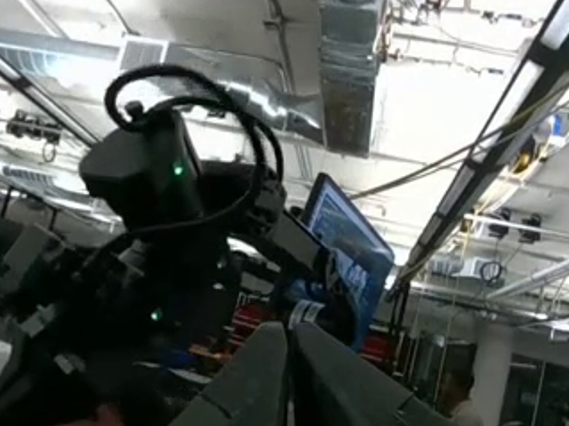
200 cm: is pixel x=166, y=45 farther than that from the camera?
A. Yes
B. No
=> A
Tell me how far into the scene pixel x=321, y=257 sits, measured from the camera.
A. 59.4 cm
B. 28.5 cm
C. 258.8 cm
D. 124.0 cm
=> A
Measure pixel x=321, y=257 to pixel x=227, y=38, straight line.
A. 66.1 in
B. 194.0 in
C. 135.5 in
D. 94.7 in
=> C
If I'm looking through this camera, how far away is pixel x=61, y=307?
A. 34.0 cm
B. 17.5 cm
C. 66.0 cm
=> A
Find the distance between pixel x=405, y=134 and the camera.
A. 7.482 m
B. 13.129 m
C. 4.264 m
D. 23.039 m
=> C
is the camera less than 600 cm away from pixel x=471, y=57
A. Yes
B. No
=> A
